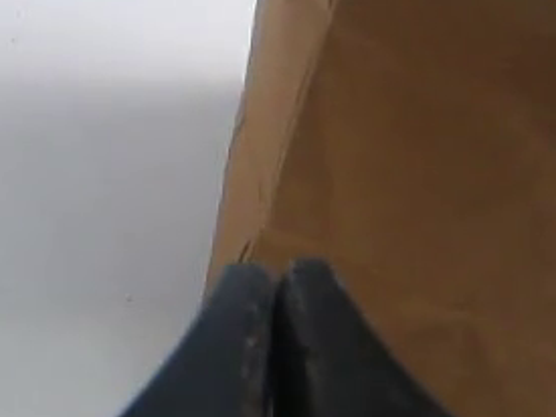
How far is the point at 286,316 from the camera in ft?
0.33

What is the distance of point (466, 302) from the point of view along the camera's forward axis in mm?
290

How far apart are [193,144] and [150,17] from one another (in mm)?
129

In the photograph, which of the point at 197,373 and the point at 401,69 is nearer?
the point at 197,373

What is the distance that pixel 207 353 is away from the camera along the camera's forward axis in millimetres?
93

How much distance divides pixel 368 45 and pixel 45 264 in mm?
195

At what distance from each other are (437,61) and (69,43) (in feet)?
1.06

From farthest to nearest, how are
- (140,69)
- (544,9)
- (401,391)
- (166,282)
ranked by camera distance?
(140,69)
(166,282)
(544,9)
(401,391)

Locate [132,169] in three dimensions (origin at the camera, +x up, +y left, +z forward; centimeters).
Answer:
(1.8, 6.6, 45.0)

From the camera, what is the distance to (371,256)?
287mm

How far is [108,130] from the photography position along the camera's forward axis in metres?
0.47

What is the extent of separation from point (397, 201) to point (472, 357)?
0.06 metres

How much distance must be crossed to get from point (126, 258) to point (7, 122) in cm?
11.4

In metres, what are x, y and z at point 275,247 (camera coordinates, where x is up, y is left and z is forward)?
(-0.011, 0.001, 0.295)

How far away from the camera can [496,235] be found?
27.6cm

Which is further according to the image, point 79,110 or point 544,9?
point 79,110

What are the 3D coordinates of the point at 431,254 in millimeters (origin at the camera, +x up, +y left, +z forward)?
(-13, -43, 282)

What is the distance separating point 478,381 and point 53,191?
21.4 cm

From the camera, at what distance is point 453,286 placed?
287mm

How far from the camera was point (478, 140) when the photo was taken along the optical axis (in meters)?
0.26

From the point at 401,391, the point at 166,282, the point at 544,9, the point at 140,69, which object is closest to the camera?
the point at 401,391

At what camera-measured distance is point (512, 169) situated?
0.868ft

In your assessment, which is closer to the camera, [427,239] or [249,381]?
[249,381]
